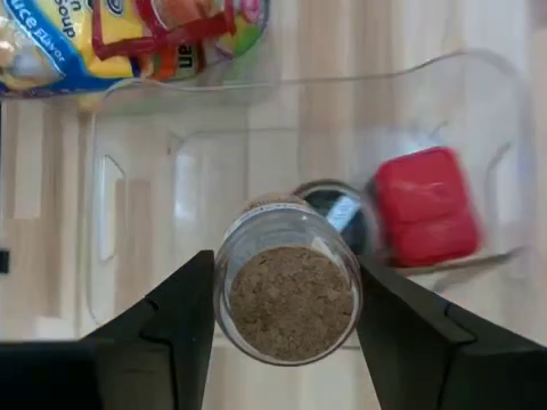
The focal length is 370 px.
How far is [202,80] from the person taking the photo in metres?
0.33

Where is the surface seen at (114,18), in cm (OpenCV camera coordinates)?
(-11.2, -13.1, 25.2)

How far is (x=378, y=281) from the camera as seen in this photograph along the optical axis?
0.09 meters

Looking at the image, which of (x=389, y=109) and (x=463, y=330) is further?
(x=389, y=109)

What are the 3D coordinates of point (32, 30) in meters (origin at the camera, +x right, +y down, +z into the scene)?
(-0.167, -0.121, 0.246)

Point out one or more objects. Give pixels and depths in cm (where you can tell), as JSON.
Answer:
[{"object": "clear bin", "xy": [124, 181]}, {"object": "spice jar", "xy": [287, 298], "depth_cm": 9.0}]

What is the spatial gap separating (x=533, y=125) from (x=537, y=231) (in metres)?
0.08

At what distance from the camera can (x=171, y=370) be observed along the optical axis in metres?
0.06

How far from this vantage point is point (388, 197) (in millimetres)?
224

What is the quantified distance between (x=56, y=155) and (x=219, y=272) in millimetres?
348

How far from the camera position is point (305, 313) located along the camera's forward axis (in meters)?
0.09

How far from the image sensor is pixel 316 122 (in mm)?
319

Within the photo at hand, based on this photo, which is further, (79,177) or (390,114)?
(79,177)

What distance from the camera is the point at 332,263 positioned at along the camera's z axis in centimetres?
8.8

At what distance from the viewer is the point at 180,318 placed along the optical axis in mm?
66

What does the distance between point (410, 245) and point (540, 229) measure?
0.14 meters

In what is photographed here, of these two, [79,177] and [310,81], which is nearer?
[310,81]

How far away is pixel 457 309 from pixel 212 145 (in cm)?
28.7
